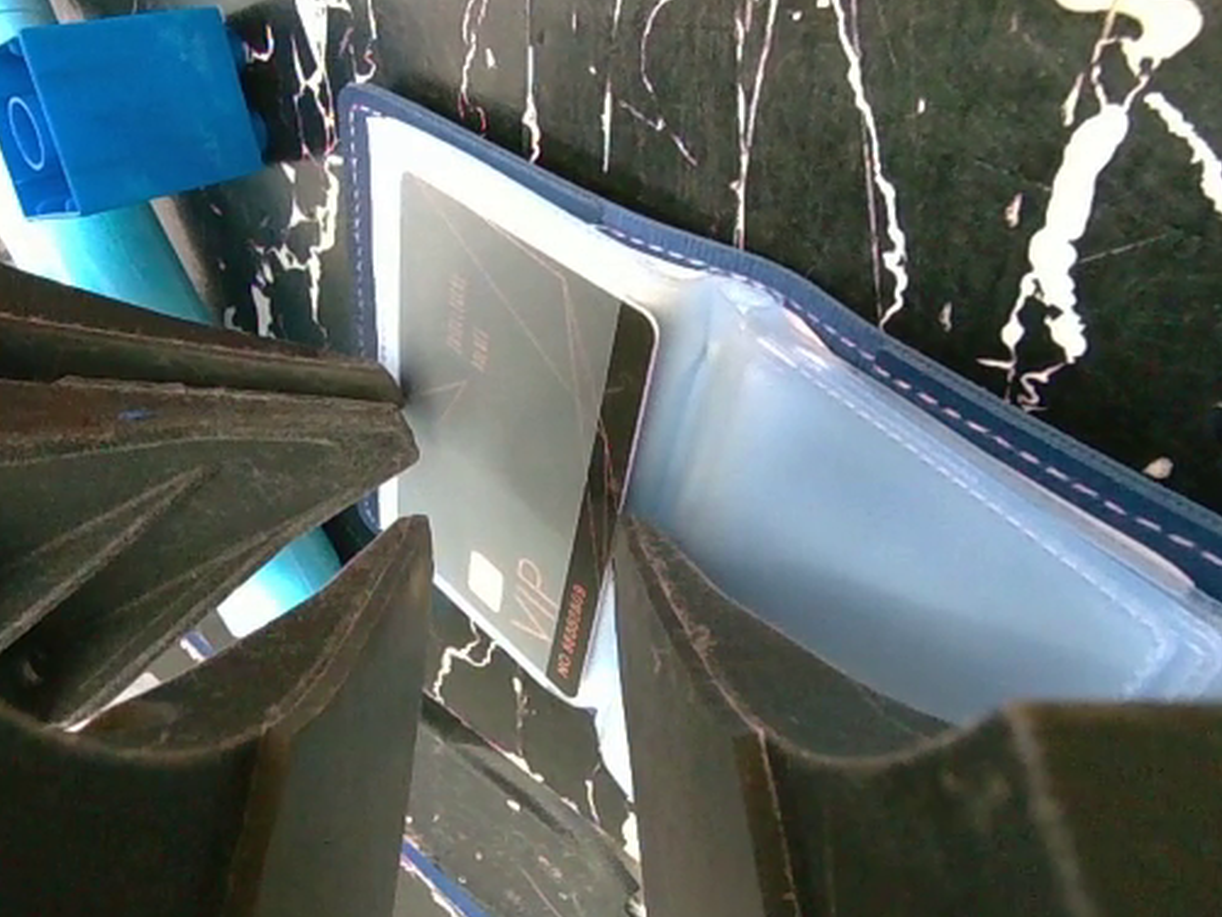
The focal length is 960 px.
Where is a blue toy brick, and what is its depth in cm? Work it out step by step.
Location: (115, 113)
Edges: (97, 21), (142, 198)
Apparent size = sqrt((142 - 97)**2 + (198 - 21)**2) = 183 px
Physical size ~ 3.1 cm
Depth = focal length * physical size / apparent size = 960 * 3.1 / 183 = 16.3 cm
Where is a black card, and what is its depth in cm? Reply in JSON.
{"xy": [525, 362], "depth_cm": 14.7}
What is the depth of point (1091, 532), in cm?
9.3
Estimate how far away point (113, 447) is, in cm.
13.4
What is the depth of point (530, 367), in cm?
14.7
